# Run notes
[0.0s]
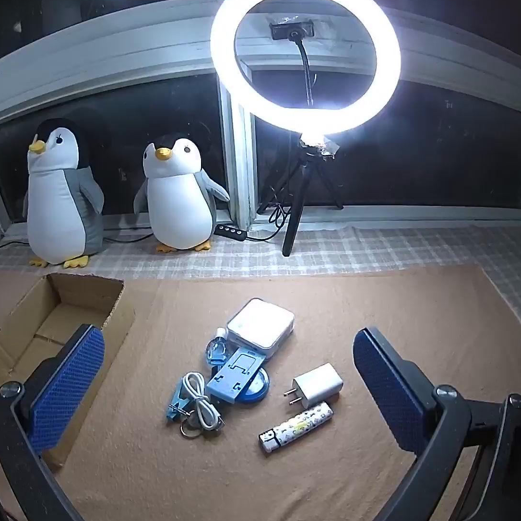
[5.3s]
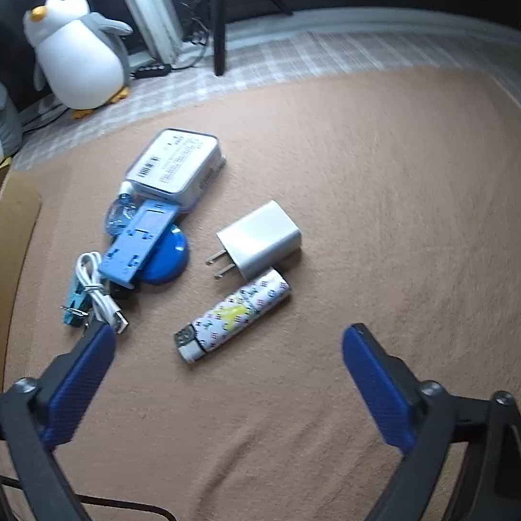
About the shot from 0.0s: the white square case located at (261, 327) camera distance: 36.1 cm.
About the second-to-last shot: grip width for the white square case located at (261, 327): 7.4 cm.
